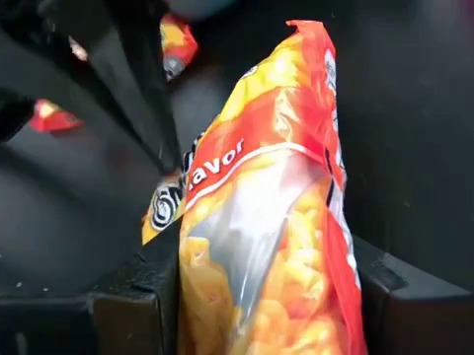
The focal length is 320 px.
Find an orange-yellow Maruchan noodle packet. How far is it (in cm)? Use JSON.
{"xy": [271, 285], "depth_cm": 6.0}
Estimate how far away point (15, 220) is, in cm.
29.2
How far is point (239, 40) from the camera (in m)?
0.24
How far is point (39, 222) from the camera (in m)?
0.27
